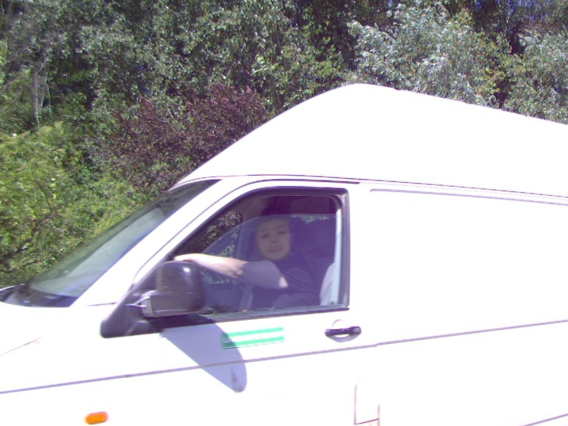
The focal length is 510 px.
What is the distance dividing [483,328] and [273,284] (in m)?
1.28

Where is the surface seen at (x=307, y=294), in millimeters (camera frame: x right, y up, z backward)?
(105, -353, -2270)

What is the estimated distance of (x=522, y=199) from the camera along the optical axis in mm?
3108

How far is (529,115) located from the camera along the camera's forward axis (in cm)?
338

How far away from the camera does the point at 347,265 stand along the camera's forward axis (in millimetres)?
2499

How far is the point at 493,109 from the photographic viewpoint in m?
3.23

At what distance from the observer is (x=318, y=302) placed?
2256mm

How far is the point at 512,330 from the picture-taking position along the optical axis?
9.22 ft

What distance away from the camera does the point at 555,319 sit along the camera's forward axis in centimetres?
298

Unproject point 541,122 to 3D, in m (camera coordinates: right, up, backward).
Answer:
(1.79, 0.61, -3.41)

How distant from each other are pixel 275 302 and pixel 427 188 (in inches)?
42.3

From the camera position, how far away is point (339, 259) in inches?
113

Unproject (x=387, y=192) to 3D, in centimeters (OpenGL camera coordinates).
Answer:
(55, 10, -266)

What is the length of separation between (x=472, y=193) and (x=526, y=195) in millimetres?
480

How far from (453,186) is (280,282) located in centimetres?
125

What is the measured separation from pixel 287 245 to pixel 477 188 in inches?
49.9

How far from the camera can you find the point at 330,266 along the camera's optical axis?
2.38 metres

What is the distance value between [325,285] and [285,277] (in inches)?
7.7
